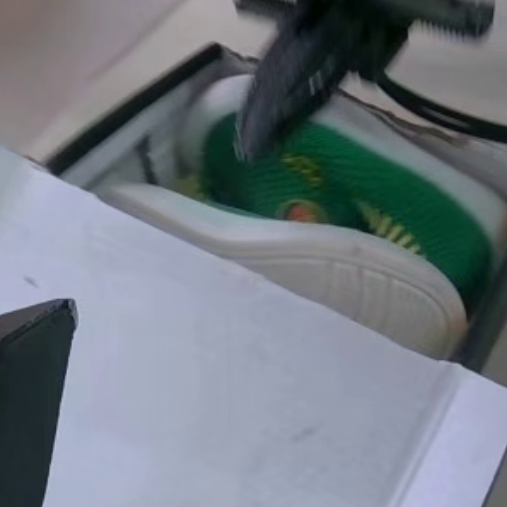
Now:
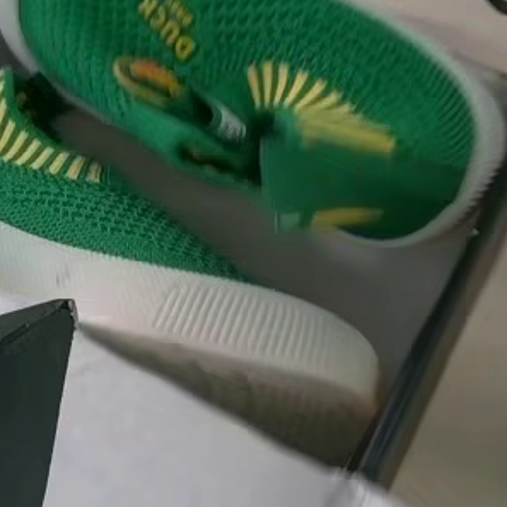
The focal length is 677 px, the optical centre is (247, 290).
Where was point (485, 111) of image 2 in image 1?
moved
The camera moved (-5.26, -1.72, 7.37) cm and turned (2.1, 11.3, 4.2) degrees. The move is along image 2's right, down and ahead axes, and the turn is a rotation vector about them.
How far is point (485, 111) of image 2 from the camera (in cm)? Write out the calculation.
In image 1: it moved, so can't triangulate
Depth by eye ≈ 18.5 cm
